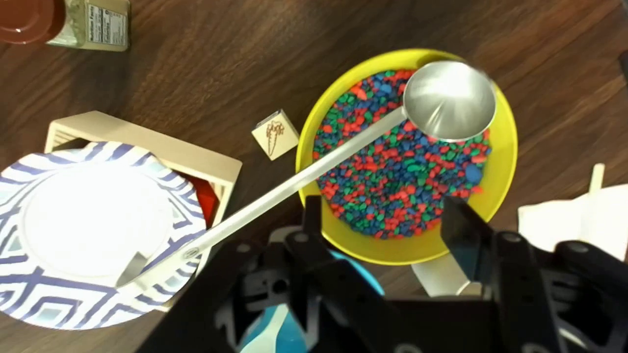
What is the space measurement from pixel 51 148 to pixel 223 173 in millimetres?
121

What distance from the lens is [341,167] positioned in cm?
30.4

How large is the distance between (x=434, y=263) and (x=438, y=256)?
0.011 meters

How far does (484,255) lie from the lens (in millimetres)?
127

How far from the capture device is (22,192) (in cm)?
23.9

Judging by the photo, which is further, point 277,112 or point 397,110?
point 277,112

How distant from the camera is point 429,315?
9.1 cm

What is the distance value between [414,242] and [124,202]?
0.249 meters

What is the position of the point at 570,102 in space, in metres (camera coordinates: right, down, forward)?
(0.242, -0.072, 0.343)

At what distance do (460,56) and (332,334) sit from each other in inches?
12.14

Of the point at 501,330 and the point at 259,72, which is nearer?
the point at 501,330

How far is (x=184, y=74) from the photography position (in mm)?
308

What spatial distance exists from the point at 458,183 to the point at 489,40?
0.131 meters

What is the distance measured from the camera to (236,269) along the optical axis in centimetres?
11.0

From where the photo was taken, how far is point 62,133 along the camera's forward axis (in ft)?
0.839

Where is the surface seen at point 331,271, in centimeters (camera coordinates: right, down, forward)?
(0.4, 2.5, 9.7)

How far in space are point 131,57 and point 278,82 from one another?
124 millimetres

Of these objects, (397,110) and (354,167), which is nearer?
(397,110)

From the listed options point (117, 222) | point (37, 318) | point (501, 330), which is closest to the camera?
point (501, 330)

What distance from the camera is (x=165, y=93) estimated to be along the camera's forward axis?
0.312 meters

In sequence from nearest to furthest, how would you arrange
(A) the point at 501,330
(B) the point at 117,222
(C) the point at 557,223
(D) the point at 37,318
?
(A) the point at 501,330 < (D) the point at 37,318 < (B) the point at 117,222 < (C) the point at 557,223

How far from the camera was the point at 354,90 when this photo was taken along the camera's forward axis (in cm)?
28.3

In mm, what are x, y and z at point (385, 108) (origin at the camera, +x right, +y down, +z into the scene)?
(56, -56, 293)
